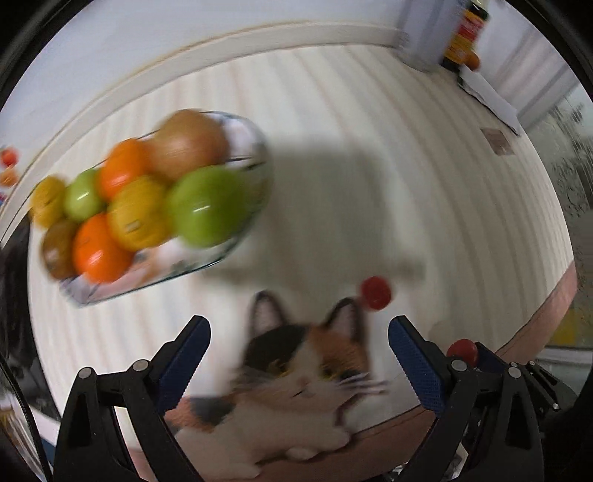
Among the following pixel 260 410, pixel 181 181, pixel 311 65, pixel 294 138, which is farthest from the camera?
pixel 311 65

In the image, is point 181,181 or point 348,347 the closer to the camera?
point 181,181

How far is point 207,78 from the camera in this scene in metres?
0.23

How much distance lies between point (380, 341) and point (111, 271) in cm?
23.7

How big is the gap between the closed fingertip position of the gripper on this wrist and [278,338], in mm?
56

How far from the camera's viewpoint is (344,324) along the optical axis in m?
0.17

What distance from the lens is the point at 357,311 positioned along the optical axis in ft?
0.58

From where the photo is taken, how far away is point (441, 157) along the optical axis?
0.680ft

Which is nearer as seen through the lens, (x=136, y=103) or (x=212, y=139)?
(x=212, y=139)

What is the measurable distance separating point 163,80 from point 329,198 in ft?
1.02

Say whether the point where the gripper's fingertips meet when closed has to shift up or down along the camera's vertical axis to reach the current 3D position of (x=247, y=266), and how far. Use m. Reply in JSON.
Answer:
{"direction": "up", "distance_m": 0.023}

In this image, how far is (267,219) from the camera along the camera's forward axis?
190mm

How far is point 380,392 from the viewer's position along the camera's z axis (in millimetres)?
163

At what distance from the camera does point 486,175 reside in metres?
0.21

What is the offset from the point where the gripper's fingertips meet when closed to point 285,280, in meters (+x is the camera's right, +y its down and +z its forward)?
(-0.010, -0.012, 0.051)

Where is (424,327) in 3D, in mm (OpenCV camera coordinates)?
(114, 68, 174)

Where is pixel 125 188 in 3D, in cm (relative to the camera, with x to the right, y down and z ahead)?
(-13.0, -4.8, 12.9)

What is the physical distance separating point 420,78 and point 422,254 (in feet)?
0.94

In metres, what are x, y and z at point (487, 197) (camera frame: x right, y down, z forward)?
(0.232, -0.067, 0.200)

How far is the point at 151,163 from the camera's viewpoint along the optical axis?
145 millimetres

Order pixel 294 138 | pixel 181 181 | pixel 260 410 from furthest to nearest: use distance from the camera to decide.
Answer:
pixel 294 138 > pixel 260 410 > pixel 181 181

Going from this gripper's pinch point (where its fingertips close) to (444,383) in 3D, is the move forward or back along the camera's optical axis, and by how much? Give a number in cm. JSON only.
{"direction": "back", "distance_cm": 7.4}

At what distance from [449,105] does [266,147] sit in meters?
0.28

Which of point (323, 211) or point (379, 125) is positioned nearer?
point (323, 211)

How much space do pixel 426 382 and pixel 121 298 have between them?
0.827 ft

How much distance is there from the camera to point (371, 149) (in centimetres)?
20.6

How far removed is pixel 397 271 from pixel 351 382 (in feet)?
0.34
